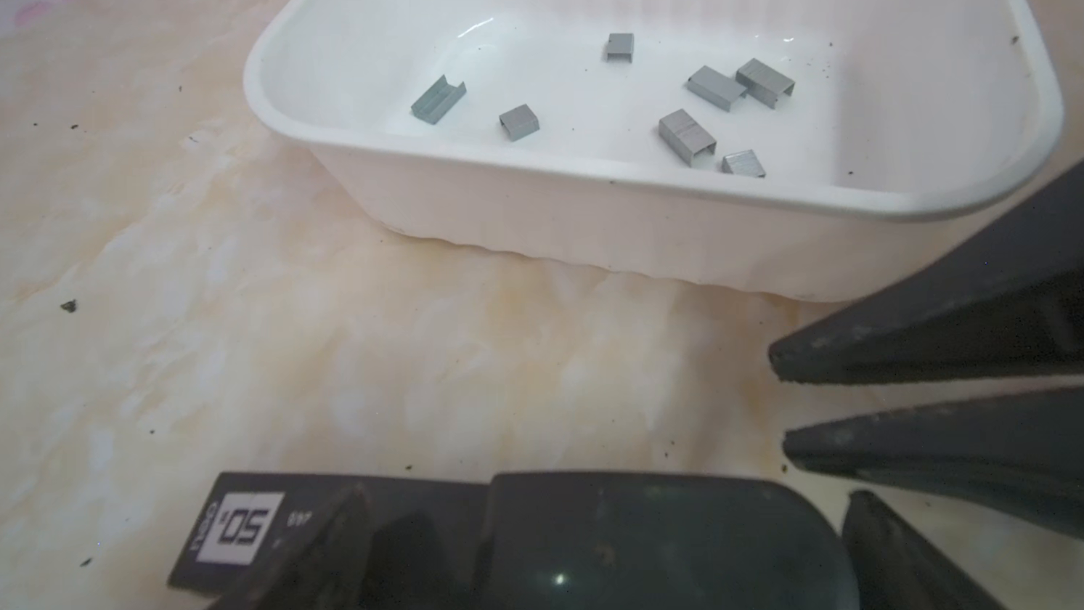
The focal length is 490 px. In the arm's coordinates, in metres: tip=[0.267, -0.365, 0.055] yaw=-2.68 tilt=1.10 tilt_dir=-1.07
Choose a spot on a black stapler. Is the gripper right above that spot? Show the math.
Black stapler: at (640, 557)
Going straight down, the gripper lands at: (597, 519)
Error right in the image ~ 0.008 m
Error up in the image ~ -0.007 m
Image right, in the arm's axes = (cos(yaw), sin(yaw)) = (cos(-2.68), sin(-2.68)) = (-0.895, -0.445)
Image up, in the arm's axes = (-sin(yaw), cos(yaw)) = (0.445, -0.895)
Move = error right * image right + error up * image up = 0.008 * (-0.895, -0.445) + (-0.007) * (0.445, -0.895) = (-0.010, 0.003) m
Goal = tip + move = (0.267, -0.365) + (-0.010, 0.003) = (0.257, -0.362) m
Length of the move = sqrt((-0.010)**2 + 0.003**2) = 0.010 m
Lined up (within 0.02 m)? 0.010 < 0.02, so yes
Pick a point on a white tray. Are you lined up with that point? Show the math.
White tray: at (263, 59)
Going straight down, the gripper lands at: (597, 519)
Error right in the image ~ -0.111 m
Error up in the image ~ 0.128 m
Image right, in the arm's axes = (cos(yaw), sin(yaw)) = (cos(-2.68), sin(-2.68)) = (-0.895, -0.445)
Image up, in the arm's axes = (-sin(yaw), cos(yaw)) = (0.445, -0.895)
Move = error right * image right + error up * image up = -0.111 * (-0.895, -0.445) + 0.128 * (0.445, -0.895) = (0.156, -0.065) m
Goal = tip + move = (0.267, -0.365) + (0.156, -0.065) = (0.423, -0.430) m
Length of the move = sqrt(0.156**2 + (-0.065)**2) = 0.169 m
Lined up (within 0.02 m)? 0.169 >= 0.02, so no
